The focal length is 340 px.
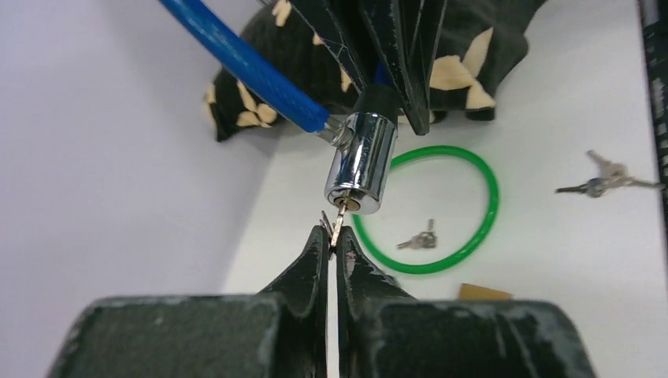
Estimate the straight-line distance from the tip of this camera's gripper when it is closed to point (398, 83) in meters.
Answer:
0.078

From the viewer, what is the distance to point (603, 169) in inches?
13.31

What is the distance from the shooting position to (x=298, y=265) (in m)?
0.100

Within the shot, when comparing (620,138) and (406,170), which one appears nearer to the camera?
(620,138)

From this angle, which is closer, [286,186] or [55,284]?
[55,284]

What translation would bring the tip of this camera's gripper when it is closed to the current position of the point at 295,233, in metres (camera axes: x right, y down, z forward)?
(-0.082, 0.063, 0.495)

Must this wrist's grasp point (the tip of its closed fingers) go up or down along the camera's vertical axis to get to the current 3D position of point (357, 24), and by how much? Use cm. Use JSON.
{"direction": "up", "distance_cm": 9.8}

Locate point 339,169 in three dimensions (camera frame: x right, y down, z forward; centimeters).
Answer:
(0.0, -0.9, 14.2)

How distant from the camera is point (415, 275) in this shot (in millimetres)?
428

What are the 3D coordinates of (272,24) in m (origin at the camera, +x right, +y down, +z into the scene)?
(-0.121, -0.304, 0.618)

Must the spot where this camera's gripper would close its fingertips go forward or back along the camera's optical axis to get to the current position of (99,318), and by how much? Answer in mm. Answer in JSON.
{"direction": "back", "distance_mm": 115}

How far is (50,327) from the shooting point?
55.2 cm

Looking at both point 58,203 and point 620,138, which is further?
point 58,203

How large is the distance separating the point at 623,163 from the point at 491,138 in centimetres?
14.6

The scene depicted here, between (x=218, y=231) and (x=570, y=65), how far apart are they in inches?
27.82

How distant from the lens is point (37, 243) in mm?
553

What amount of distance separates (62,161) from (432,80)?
0.626 m

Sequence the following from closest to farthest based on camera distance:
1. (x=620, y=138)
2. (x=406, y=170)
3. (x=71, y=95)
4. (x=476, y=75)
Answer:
(x=620, y=138)
(x=476, y=75)
(x=406, y=170)
(x=71, y=95)

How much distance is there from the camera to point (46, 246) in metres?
0.561

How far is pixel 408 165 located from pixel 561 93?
0.215m

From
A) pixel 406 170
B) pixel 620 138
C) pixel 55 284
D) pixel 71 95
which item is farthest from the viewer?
pixel 71 95

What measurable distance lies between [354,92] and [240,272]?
17.39 inches

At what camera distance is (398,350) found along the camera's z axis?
0.032 m

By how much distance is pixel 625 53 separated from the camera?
375 millimetres

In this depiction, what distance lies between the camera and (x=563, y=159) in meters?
0.369

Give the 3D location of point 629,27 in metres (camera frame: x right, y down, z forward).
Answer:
(0.331, -0.187, 0.386)

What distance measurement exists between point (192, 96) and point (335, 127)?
730 mm
